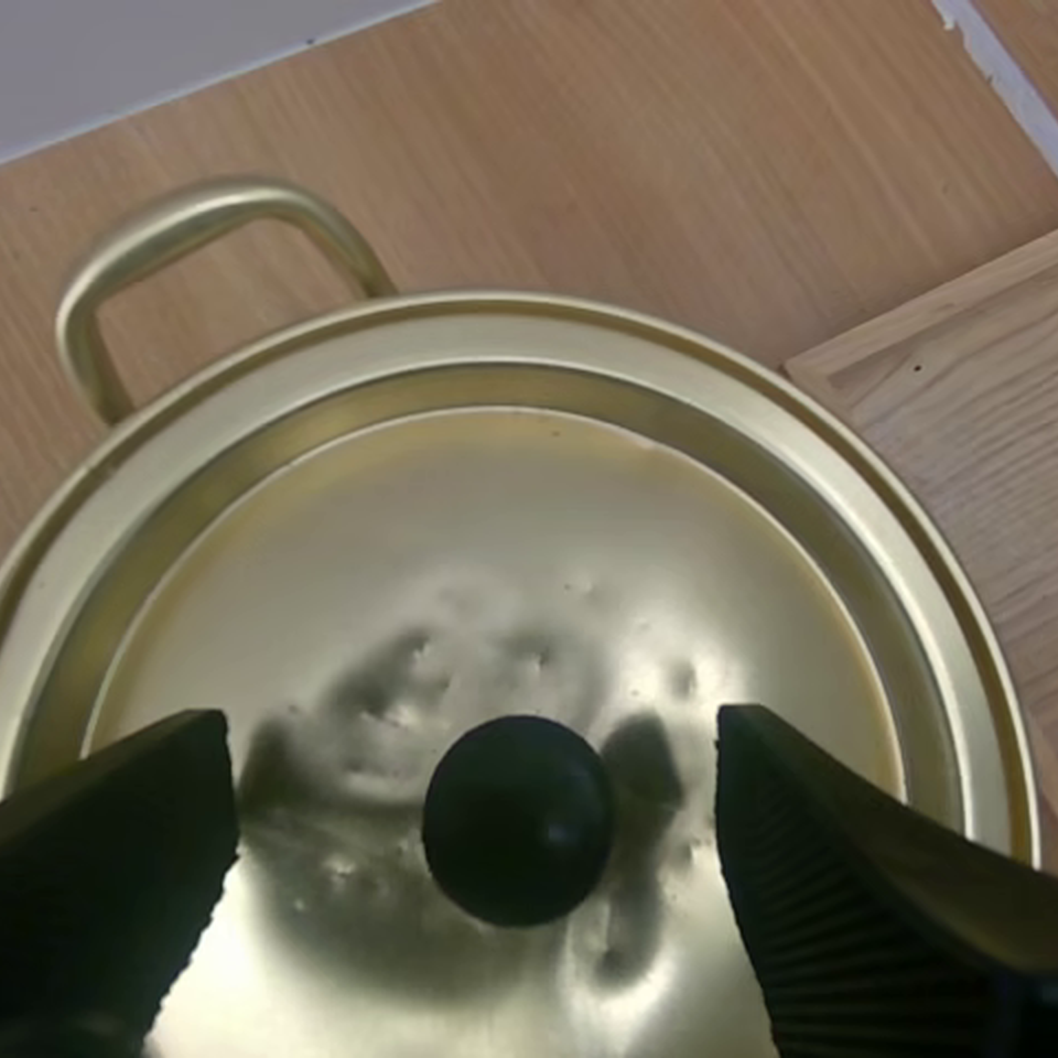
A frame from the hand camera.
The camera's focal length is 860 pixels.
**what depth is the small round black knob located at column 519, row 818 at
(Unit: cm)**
Around 10.5 cm.

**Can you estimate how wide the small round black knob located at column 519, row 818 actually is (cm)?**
2.4 cm wide.

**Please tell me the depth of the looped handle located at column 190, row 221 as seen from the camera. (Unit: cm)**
About 13.0 cm.

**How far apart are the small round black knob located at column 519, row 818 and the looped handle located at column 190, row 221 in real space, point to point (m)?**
It comes to 0.100 m.

